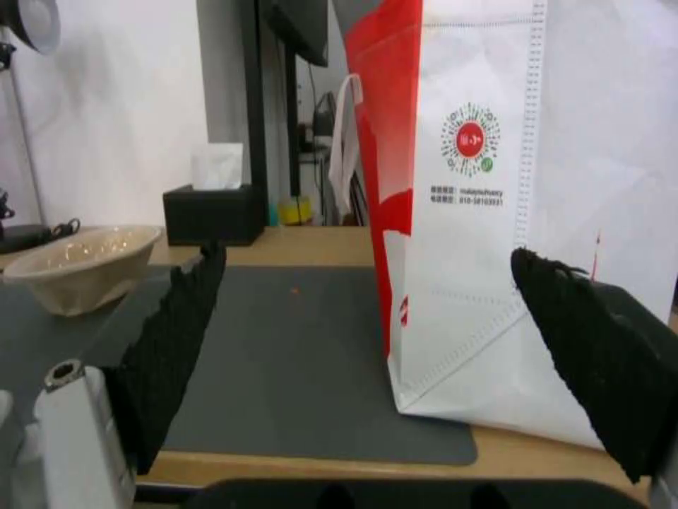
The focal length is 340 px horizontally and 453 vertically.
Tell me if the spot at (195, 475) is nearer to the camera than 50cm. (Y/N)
Y
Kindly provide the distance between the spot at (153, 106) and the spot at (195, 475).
83.9cm
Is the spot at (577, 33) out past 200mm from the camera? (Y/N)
Y
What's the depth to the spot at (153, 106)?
91.3cm
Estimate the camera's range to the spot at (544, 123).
26.8cm
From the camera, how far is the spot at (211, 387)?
38.3cm
